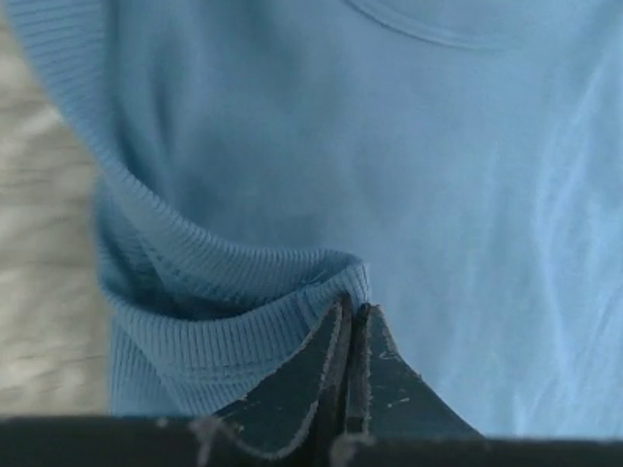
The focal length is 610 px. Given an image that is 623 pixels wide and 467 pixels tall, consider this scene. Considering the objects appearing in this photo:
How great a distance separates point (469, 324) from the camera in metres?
0.236

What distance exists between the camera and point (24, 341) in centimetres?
16.6

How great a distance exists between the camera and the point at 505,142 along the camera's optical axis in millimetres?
212

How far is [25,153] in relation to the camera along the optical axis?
15.2cm

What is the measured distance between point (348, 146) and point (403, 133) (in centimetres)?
2.0

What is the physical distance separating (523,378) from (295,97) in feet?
0.547

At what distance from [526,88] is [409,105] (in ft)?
0.164

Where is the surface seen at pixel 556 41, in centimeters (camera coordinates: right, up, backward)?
(8.7, 6.8, -20.9)

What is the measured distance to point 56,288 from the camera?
16.5cm

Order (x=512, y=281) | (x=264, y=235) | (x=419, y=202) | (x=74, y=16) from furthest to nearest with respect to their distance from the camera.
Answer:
(x=512, y=281) → (x=419, y=202) → (x=264, y=235) → (x=74, y=16)

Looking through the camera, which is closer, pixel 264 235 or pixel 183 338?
pixel 183 338

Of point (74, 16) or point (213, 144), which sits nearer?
point (74, 16)

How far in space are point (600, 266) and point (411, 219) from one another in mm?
111

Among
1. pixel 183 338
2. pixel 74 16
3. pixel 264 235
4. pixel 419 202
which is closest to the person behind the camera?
pixel 74 16

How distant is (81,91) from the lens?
14.6 centimetres

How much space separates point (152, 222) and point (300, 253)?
0.039 meters

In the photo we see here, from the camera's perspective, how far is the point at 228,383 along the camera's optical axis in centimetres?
16.5

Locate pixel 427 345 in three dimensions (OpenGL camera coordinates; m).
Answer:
(0.044, -0.043, -0.229)

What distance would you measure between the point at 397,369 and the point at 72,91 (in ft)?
0.321

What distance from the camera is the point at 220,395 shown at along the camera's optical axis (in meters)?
0.166

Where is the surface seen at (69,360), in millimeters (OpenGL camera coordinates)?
(-65, -34, -173)

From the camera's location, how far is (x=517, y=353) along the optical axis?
0.833 ft
